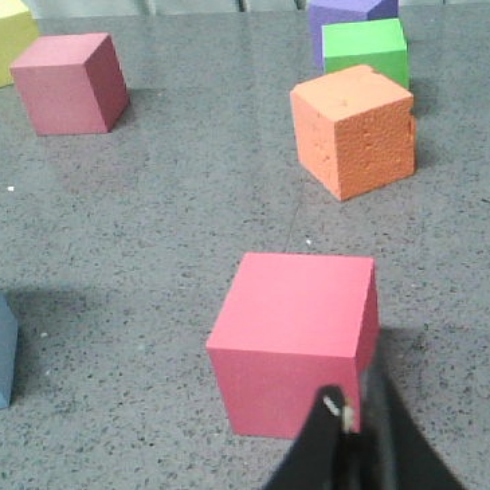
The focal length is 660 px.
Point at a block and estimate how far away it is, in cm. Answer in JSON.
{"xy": [297, 325], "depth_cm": 27.4}
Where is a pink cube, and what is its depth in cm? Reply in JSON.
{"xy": [70, 81], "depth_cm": 51.3}
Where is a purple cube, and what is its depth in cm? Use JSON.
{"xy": [351, 0], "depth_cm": 56.6}
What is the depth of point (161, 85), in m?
0.606
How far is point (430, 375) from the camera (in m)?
0.324
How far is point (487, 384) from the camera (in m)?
0.317
